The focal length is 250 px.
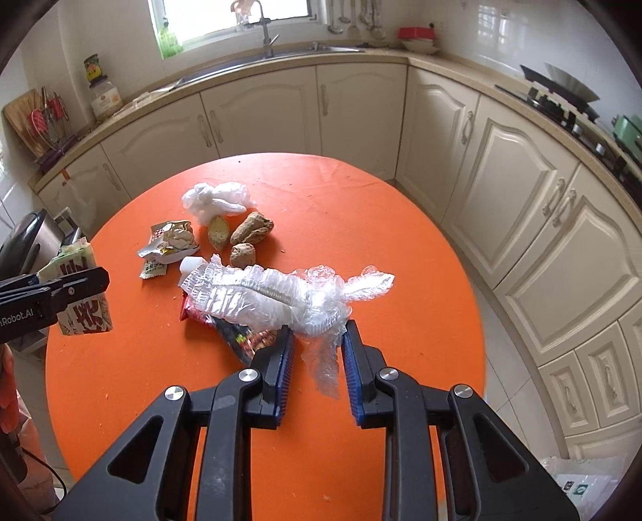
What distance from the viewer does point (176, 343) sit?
19.2cm

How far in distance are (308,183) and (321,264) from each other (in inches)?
5.11

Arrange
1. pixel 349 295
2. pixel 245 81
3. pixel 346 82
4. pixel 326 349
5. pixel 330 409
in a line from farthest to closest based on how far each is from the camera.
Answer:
1. pixel 346 82
2. pixel 245 81
3. pixel 330 409
4. pixel 349 295
5. pixel 326 349

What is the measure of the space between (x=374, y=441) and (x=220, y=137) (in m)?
0.99

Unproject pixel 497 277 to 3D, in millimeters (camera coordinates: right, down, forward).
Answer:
(729, 57, 800)

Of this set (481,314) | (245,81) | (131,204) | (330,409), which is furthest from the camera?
(481,314)

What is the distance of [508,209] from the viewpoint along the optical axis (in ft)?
2.13

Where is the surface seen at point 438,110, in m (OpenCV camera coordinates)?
(0.492, -0.615, 0.762)

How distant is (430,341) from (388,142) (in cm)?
114.7

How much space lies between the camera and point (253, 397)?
72mm

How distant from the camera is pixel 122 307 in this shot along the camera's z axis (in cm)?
21.8

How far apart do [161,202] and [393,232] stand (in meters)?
0.34

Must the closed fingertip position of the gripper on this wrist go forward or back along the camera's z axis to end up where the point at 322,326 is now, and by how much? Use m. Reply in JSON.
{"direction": "back", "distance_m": 0.021}

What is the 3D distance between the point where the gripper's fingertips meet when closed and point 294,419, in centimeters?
8.2

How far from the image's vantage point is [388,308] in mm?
200

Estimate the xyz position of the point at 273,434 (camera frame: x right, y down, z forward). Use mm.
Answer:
(-31, 125, 147)

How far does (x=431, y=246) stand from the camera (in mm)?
234

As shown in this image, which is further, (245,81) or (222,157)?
(222,157)

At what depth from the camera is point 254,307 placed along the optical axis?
0.11 metres

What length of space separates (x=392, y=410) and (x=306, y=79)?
0.99 metres

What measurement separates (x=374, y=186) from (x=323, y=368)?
24.4 cm

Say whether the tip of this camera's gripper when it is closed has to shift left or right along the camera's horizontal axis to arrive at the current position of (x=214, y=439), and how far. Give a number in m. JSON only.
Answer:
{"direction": "left", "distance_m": 0.028}

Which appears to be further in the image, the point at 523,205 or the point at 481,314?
the point at 481,314

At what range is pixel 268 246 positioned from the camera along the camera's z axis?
24.9 centimetres

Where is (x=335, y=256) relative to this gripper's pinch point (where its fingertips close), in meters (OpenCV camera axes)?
(0.017, -0.043, 0.107)

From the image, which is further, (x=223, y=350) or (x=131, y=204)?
(x=131, y=204)

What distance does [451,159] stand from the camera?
83.6 centimetres
